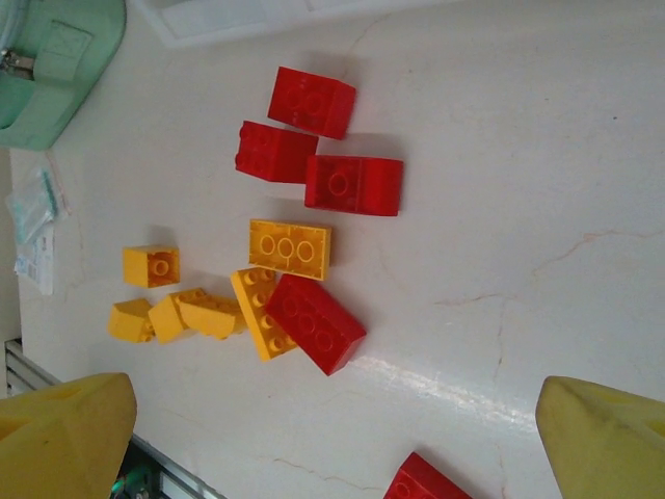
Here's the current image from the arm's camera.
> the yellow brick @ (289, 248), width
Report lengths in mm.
~32 mm
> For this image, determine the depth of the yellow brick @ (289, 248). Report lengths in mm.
~265 mm
